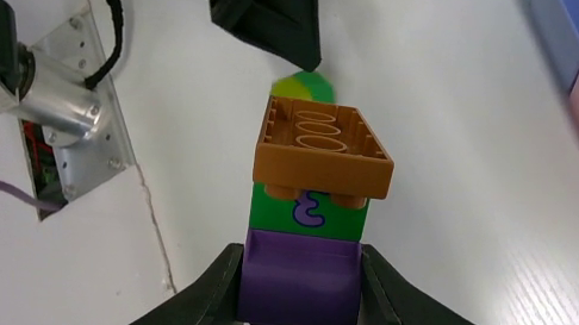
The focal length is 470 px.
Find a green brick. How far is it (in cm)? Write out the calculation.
Position in the image: (328, 220)
Opposite edges: (252, 205), (364, 219)
Apparent size = sqrt((364 - 252)**2 + (219 - 205)**2) = 113 px
Real size ~ 2.9 cm
Distance = focal length * real size / apparent size = 470 * 2.9 / 113 = 12.1 cm
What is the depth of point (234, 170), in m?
0.419
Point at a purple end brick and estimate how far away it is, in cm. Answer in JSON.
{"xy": [302, 280], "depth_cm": 12.0}
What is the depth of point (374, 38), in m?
0.393
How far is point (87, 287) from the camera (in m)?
0.449
